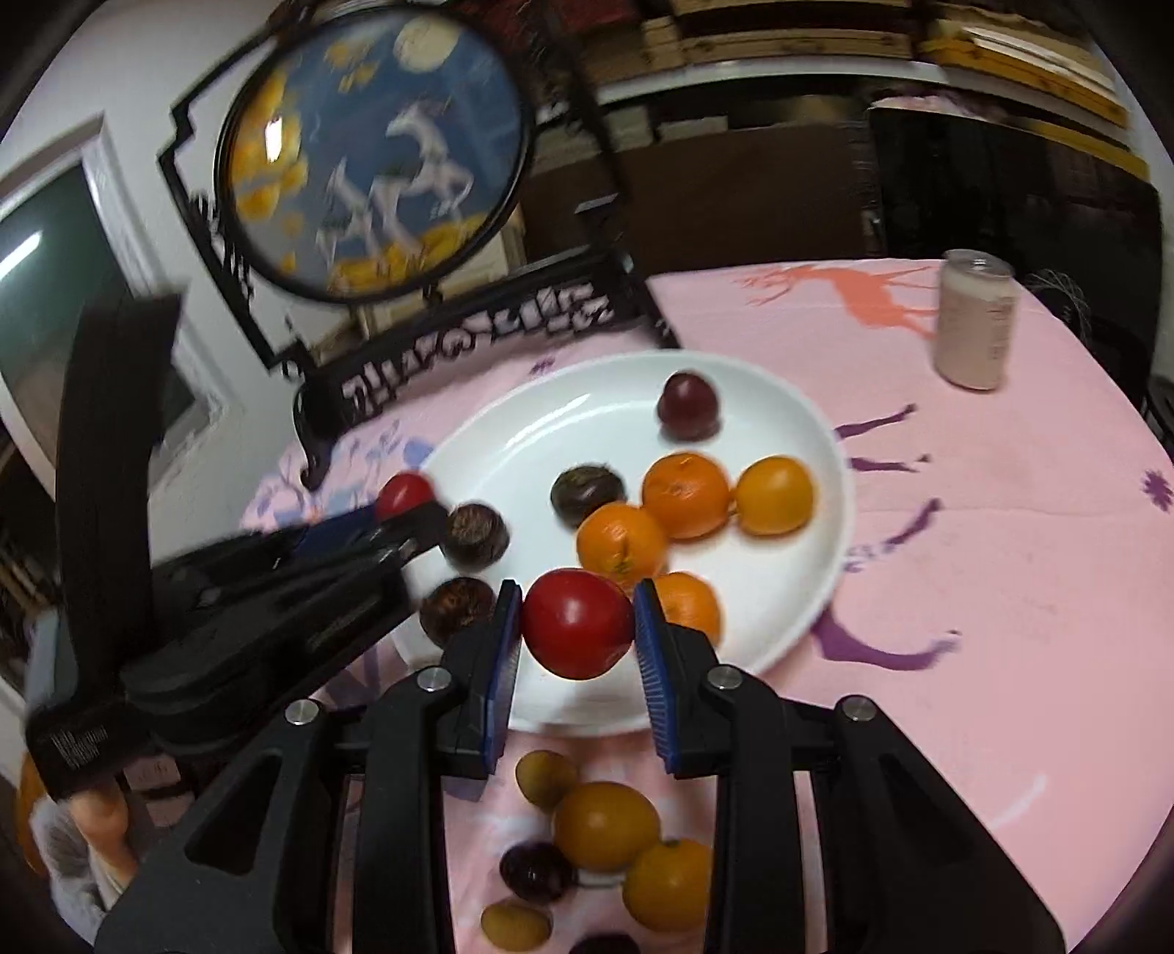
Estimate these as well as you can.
Q1. Which one's nearer, the dark cherry located at (523, 862) or the white plate located at (593, 412)?
(A) the white plate
(B) the dark cherry
A1. B

Q2. How far should the jaws open to grab the fruit located at (577, 617)?
(A) 0.020 m
(B) 0.030 m
A2. B

Q3. I want to know how far the beige can located at (960, 362) is from the white plate located at (593, 412).
(A) 0.274 m
(B) 0.196 m
(C) 0.140 m
A3. A

Q4. Along the viewing direction, how far away is the fruit located at (577, 617)?
(A) 0.068 m
(B) 0.109 m
A4. B

